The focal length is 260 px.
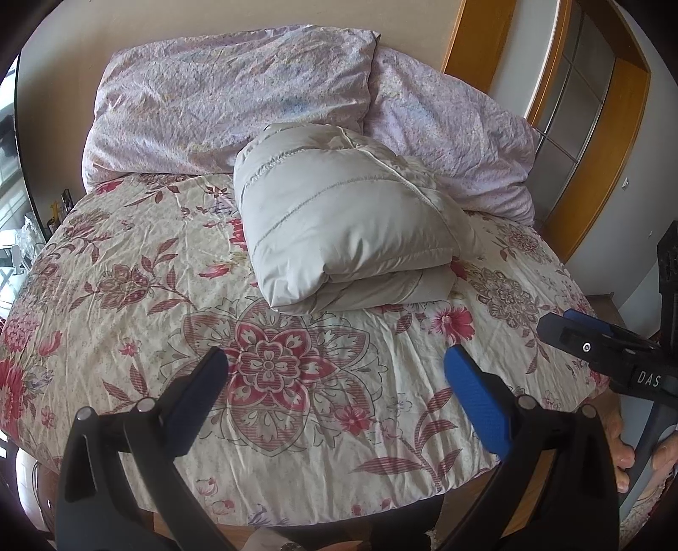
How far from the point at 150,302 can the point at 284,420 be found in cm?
19.0

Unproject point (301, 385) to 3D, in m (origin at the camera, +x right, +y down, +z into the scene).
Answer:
(-0.032, 0.096, 0.215)

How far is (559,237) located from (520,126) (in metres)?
1.240

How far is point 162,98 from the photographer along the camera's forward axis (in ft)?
1.131

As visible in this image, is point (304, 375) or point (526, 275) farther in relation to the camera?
point (526, 275)

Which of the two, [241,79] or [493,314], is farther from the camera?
[241,79]

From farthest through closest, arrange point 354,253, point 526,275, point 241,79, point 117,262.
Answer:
point 526,275 > point 241,79 > point 117,262 > point 354,253

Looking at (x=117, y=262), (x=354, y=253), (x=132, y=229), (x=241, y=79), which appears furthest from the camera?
(x=241, y=79)

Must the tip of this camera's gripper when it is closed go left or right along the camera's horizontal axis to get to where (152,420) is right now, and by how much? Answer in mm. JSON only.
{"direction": "left", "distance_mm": 56}

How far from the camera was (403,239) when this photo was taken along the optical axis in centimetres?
22.9

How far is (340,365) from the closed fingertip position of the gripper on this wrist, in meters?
0.116

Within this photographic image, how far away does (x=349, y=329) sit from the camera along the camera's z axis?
268 mm

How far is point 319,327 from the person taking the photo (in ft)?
0.865

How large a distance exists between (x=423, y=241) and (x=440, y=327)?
115mm

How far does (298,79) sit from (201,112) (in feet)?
0.655

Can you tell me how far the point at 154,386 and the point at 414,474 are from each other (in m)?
0.242

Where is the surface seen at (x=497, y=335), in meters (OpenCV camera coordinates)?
(0.221, 0.082, 0.304)

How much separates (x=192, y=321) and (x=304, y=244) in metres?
0.140

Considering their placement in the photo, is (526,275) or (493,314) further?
(526,275)

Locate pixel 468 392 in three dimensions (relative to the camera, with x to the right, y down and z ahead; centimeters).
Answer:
(5.2, 4.6, 8.7)

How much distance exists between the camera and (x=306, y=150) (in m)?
0.286

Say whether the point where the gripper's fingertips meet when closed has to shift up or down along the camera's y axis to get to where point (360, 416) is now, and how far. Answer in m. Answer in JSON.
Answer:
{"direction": "down", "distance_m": 0.087}

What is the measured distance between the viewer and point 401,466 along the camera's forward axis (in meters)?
0.176

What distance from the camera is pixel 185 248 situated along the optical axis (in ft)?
0.971

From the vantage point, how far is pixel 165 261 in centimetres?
27.4

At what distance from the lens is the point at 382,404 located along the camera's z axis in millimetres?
215

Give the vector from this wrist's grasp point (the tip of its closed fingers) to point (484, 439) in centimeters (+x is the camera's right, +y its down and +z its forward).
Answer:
(5.2, 2.2, -6.4)
